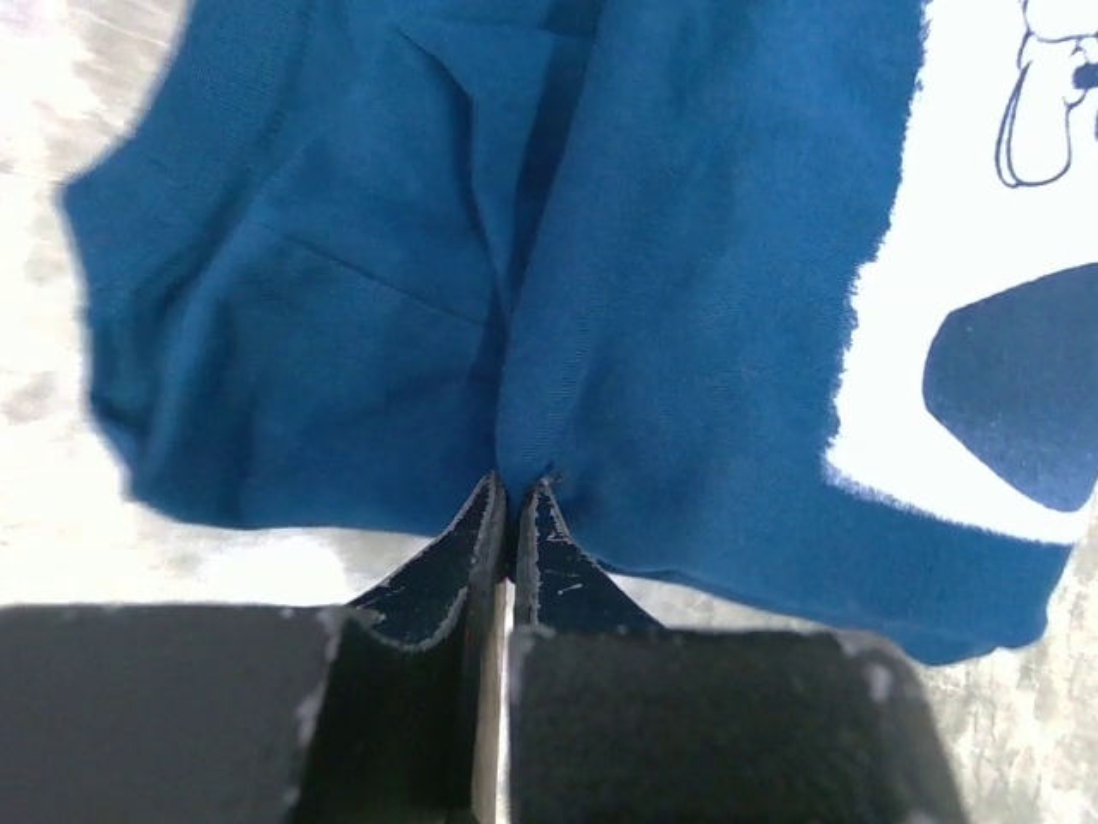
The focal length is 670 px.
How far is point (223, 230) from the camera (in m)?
0.155
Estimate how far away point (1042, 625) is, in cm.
17.2
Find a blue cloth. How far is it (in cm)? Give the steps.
Position in the image: (409, 248)
Edge pixels: (90, 331), (1078, 331)
Size in pixels = 1078 − 90 = 988 px
Actual size ≈ 23.5 cm
Distance from the camera = focal length × actual size ÷ size in pixels = 670 × 23.5 ÷ 988 = 15.9 cm
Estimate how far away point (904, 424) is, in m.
0.162
